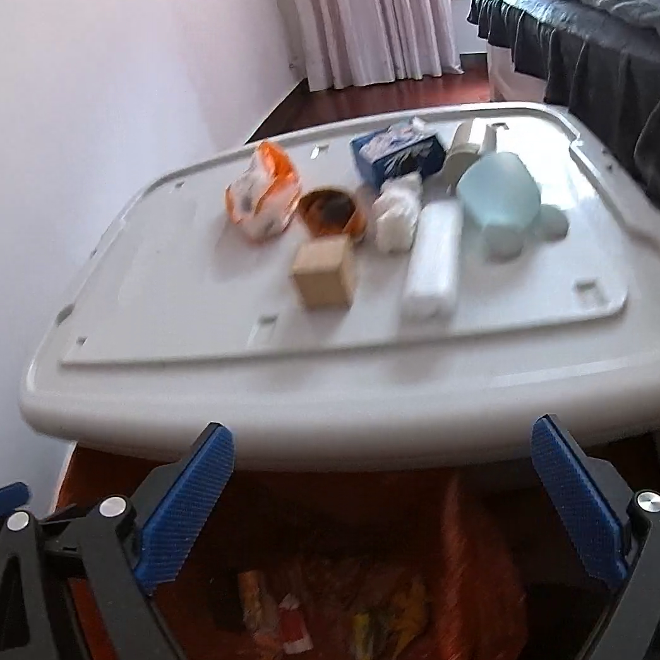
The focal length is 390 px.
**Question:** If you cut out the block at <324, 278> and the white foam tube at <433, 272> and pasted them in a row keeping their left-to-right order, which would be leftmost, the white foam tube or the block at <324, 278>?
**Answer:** The block.

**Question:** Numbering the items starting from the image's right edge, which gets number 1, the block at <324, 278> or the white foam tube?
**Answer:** The white foam tube.

